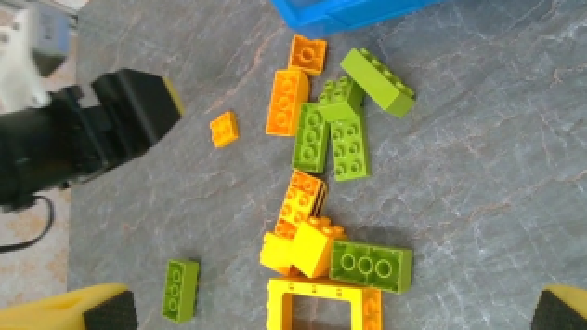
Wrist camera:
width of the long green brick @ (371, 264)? 3.2 cm
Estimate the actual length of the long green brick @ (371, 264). 6.8 cm
